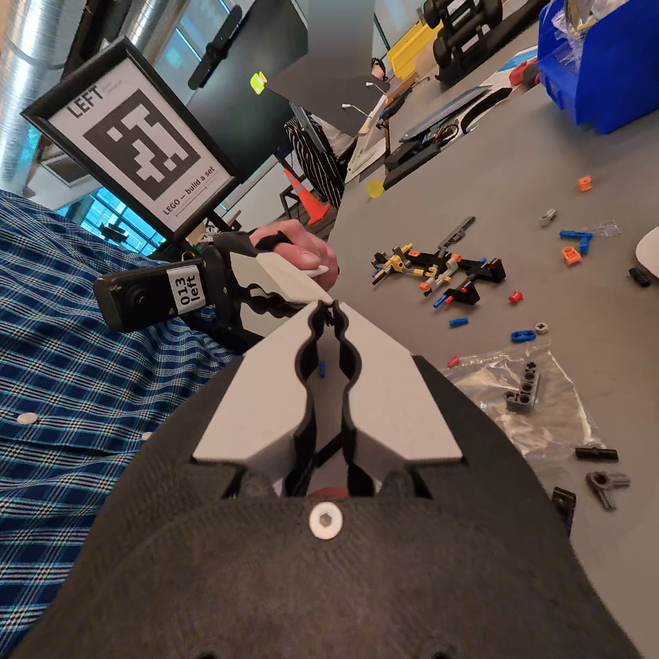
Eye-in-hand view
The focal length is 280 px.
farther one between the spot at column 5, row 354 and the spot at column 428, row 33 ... spot at column 428, row 33
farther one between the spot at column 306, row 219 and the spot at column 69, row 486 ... spot at column 306, row 219
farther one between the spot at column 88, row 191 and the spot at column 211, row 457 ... spot at column 88, row 191
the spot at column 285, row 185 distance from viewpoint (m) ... 4.8
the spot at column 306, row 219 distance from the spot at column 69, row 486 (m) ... 4.3
